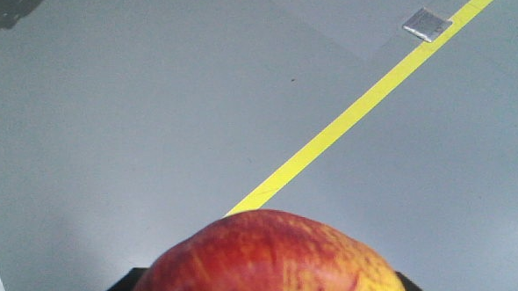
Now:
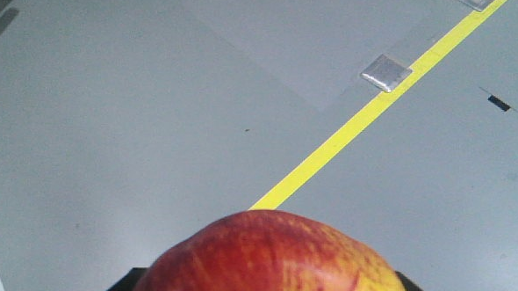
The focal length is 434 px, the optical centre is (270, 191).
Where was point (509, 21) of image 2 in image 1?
out of view
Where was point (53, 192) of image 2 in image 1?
[108, 138]
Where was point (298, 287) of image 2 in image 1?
moved
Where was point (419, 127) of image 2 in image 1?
[461, 73]
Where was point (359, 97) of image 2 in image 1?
[401, 47]
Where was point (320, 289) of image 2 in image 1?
moved
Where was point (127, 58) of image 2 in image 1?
[173, 16]
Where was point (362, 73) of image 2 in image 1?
[403, 25]
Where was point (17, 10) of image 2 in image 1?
out of view
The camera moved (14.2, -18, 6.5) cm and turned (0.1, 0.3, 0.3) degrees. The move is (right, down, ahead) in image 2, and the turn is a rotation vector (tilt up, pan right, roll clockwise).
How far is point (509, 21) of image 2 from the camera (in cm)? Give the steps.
Same point in image 1: out of view, so can't triangulate
Depth by eye ≈ 145.9 cm
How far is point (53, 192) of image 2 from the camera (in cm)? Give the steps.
Same point in image 1: (108, 138)
Lens distortion: small
Corrected for the turn = (108, 138) rotated by (-0.1, -0.3, -0.3) degrees = (105, 140)
Shift in x = 105 - 53 = 52 px
Pixels from centre = 105 - 270 = -165 px
Depth = (focal length · move right - pixels from centre · move ahead) / shift = (434 · 14.2 - (-165) · 6.5) / 52 = (6162.8 - (-1072.5)) / 52 = 7235.3 / 52 = 139.1 cm
